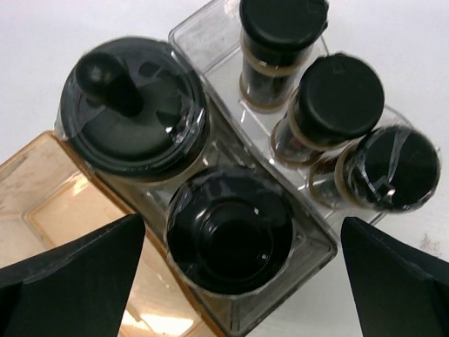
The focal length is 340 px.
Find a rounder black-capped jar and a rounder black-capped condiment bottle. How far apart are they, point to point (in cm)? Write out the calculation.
Rounder black-capped jar: pixel (282, 4), depth ≈ 15.1 cm
Rounder black-capped condiment bottle: pixel (389, 173), depth ≈ 15.0 cm
Offset across the image ≈ 8.9 cm
Depth offset = 15.1 - 15.0 = 0.1 cm
Straight-line distance = √(offset across the image² + depth offset²) = √(8.9² + 0.1²) = 8.9 cm
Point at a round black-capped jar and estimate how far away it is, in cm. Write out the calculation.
Location: (230, 224)
Edges: (219, 294), (240, 167)
Size in pixels = √((240 - 219)² + (294 - 167)²) = 129 px
Real size ≈ 5.3 cm
Distance = focal length · real size / size in pixels = 340 · 5.3 / 129 = 14.0 cm
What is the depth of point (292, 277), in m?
0.192
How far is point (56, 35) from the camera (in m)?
0.257
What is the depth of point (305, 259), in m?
0.194
